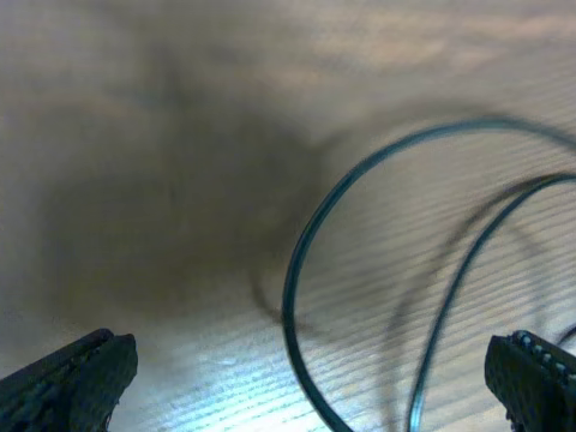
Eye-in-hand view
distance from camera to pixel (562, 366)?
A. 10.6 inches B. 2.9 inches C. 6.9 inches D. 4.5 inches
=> B.
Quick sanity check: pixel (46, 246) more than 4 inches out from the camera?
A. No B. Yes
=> B.
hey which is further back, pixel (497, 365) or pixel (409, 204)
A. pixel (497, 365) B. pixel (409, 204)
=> B.
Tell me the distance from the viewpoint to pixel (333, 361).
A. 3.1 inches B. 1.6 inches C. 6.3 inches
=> C.
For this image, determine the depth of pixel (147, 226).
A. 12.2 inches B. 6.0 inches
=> B.
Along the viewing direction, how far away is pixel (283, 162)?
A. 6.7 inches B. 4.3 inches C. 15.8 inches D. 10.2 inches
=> A.
